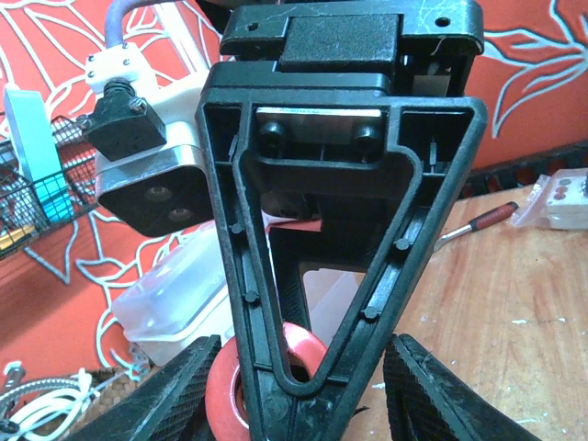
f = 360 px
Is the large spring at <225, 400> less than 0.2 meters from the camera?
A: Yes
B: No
A
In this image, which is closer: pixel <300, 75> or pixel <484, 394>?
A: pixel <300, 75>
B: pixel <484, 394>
A
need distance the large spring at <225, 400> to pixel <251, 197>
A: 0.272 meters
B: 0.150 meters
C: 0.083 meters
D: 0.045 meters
D
